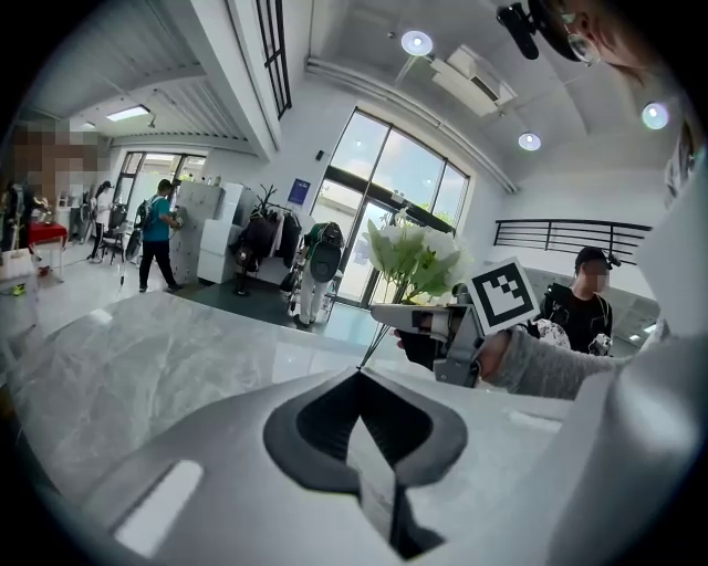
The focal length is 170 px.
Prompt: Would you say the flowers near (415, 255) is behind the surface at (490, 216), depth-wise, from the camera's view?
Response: No

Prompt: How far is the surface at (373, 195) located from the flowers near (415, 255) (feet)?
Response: Approximately 12.0 ft

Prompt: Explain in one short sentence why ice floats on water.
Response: Ice floats because it is less dense than liquid water.

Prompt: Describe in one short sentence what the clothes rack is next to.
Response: The clothes rack is next to the white cabinets.

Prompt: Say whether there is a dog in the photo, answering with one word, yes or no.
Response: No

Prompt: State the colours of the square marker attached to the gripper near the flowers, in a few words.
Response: Black and white

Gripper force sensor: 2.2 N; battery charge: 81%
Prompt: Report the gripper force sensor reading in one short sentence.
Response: The gripper force sensor reads 2.2 N.

